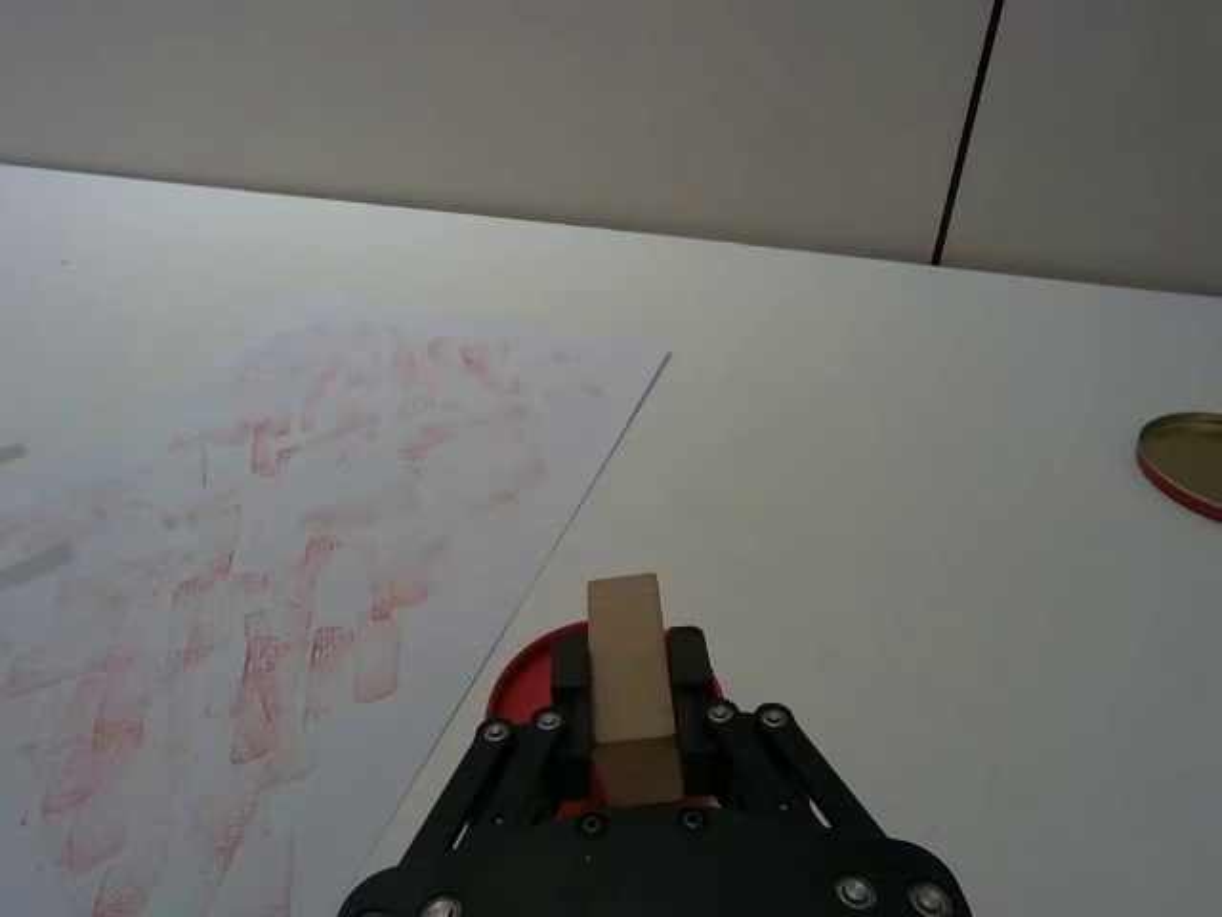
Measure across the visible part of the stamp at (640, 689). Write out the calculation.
Real span ≈ 1.7 cm
Edge pixels: (590, 695), (669, 686)
Apparent span = √((669 - 590)² + (695 - 686)²) = 80 px
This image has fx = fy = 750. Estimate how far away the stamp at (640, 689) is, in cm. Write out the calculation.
Distance = focal length × real span / apparent span = 750 × 1.7 / 80 = 15.9 cm
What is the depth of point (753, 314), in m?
0.39
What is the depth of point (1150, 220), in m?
0.41
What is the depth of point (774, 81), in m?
0.43
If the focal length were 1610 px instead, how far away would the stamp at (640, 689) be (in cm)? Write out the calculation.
Distance = focal length × real span / apparent span = 1610 × 1.7 / 80 = 34.2 cm
